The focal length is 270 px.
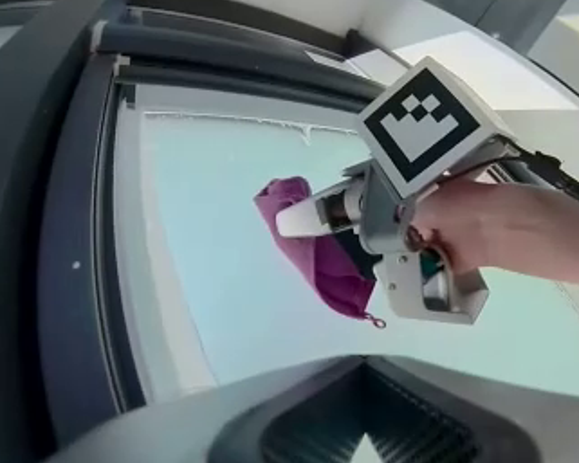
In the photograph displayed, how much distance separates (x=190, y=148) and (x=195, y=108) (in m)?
0.09

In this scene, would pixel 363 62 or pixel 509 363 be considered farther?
pixel 363 62

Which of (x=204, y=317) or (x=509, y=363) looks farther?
(x=509, y=363)

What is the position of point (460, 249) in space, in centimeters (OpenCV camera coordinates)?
(11.0, 1.3, 15.2)

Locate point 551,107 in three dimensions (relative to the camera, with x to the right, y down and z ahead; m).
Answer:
(0.671, -0.336, 0.457)

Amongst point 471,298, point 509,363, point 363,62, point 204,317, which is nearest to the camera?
point 471,298

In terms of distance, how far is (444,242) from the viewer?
0.517 feet

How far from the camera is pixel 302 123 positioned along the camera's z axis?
480 mm

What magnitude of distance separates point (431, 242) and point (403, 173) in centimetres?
5.6

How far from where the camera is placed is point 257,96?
37.5 cm

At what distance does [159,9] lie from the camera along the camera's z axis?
78.1cm

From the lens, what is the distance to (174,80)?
0.31 meters

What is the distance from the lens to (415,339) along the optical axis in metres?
0.27

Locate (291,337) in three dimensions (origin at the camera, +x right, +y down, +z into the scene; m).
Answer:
(-0.001, 0.095, 0.238)

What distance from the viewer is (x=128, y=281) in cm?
21.4

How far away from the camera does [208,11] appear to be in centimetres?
85.4

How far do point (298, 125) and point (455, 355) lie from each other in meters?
0.44

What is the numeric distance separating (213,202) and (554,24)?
3.076 feet

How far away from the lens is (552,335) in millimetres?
341

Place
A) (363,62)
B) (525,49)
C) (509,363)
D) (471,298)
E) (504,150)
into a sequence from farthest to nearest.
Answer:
(363,62)
(525,49)
(509,363)
(471,298)
(504,150)

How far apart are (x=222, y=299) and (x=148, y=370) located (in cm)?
8.3

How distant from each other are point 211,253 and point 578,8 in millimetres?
1005

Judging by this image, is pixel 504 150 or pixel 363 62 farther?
pixel 363 62
